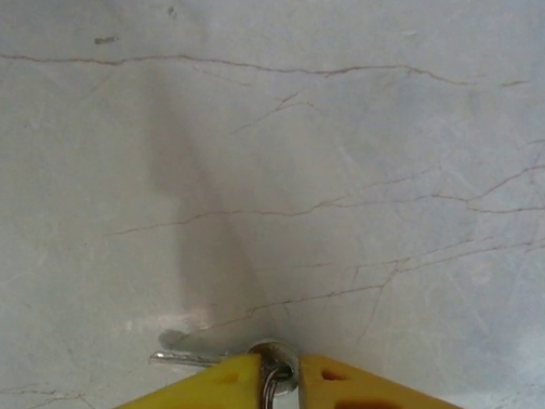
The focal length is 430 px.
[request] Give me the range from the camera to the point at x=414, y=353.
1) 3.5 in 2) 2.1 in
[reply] 1
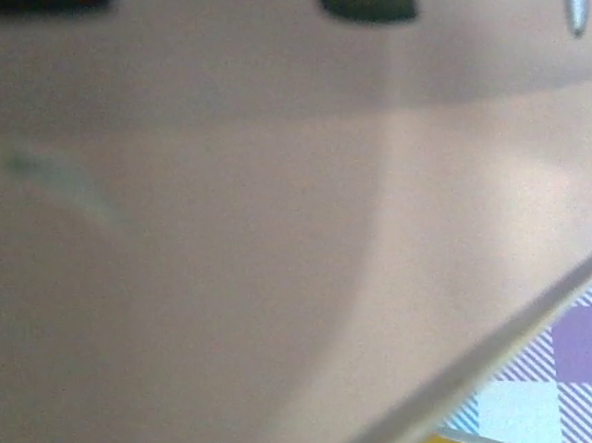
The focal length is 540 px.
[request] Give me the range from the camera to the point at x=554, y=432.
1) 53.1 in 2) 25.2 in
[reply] 2
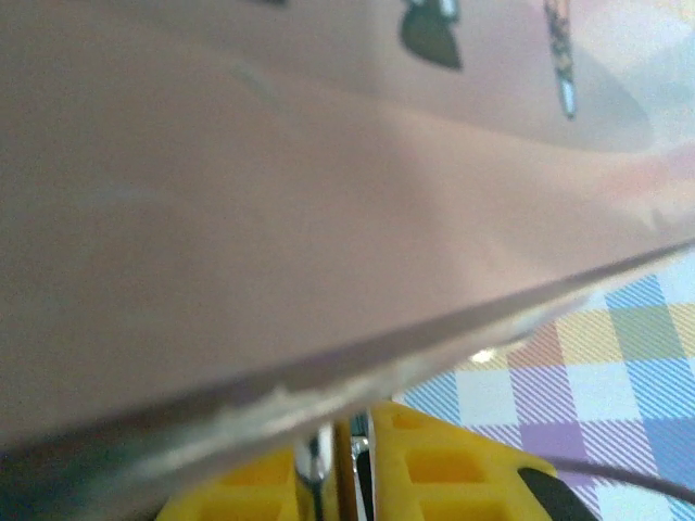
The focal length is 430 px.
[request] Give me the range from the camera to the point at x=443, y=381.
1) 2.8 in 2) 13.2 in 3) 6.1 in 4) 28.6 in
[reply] 4
